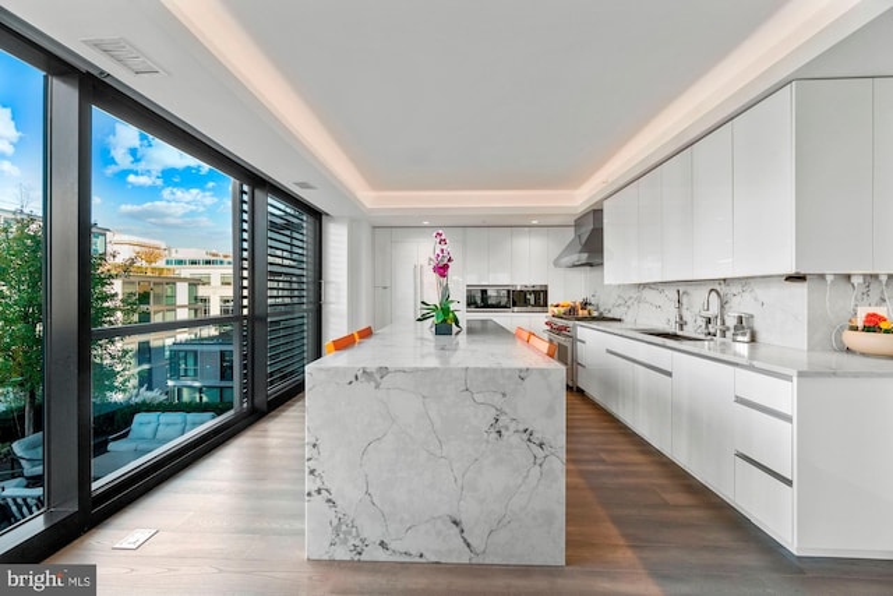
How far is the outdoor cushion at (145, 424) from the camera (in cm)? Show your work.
Edge pixels: (127, 436), (160, 413)
Physical size ≈ 27.5 cm
Size in the image = sqrt((160 - 127)^2 + (436 - 413)^2) = 40 px
Focal length ≈ 420 px
Distance from the camera = focal length * physical size / size in the image = 420 * 27.5 / 40 = 288.8 cm
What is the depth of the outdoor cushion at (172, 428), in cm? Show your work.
Edge pixels: (165, 412), (165, 443)
Physical size ≈ 23.4 cm
Size in the image = 443 - 412 = 31 px
Distance from the camera = focal length * physical size / size in the image = 420 * 23.4 / 31 = 317.0 cm
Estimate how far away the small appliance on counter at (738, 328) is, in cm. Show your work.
Edge pixels: (740, 312), (740, 342)
Physical size ≈ 20.6 cm
Size in the image = 342 - 312 = 30 px
Distance from the camera = focal length * physical size / size in the image = 420 * 20.6 / 30 = 288.4 cm
